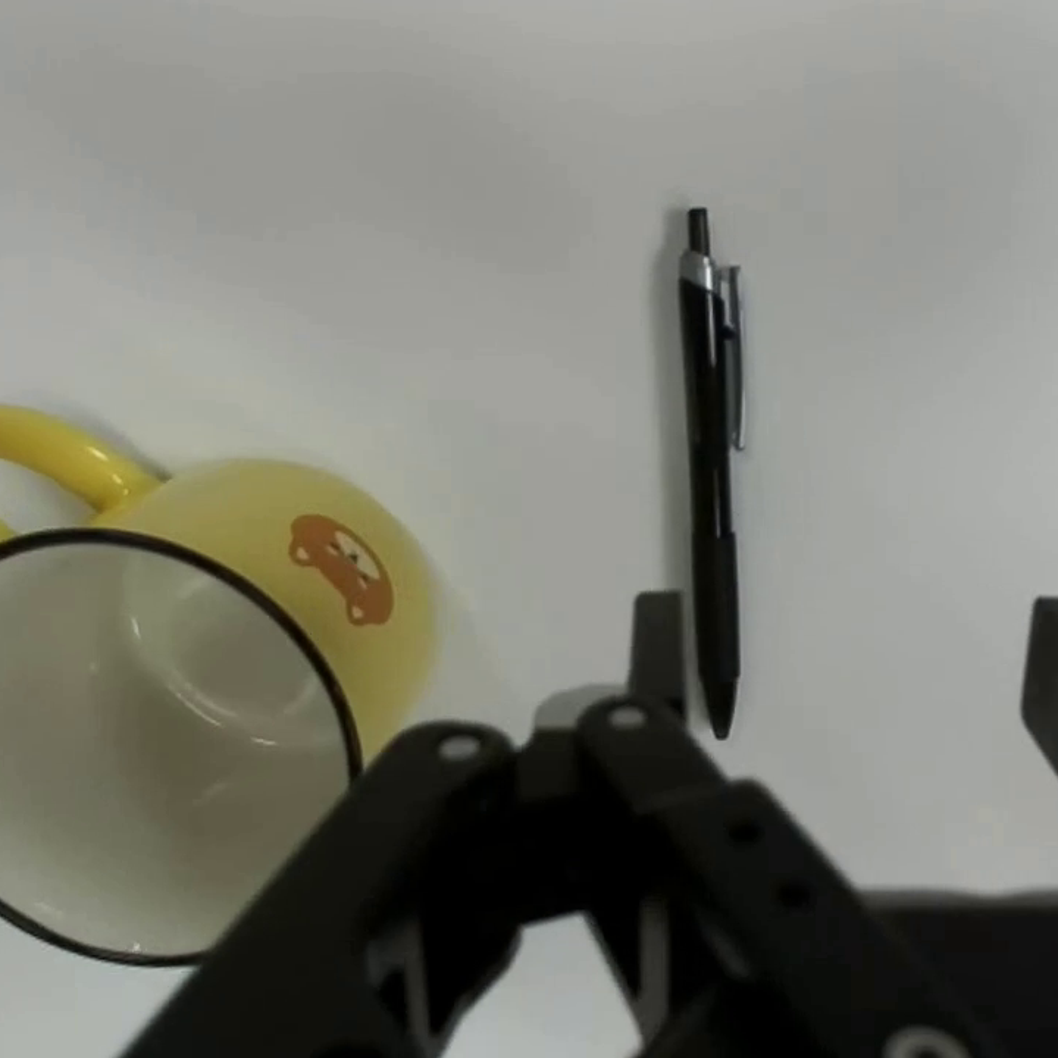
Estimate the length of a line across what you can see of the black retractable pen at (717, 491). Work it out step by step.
True size ≈ 13.9 cm
Edges: (706, 208), (727, 735)
Size in pixels = √((727 - 706)² + (735 - 208)²) = 527 px
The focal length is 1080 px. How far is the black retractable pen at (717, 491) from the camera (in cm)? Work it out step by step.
Depth = focal length × true size / size in pixels = 1080 × 13.9 / 527 = 28.5 cm
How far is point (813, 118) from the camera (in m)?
0.252
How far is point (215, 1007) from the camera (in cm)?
8.2
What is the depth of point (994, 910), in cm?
9.6
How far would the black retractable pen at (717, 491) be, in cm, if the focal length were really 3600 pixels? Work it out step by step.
Depth = focal length × true size / size in pixels = 3600 × 13.9 / 527 = 95.0 cm
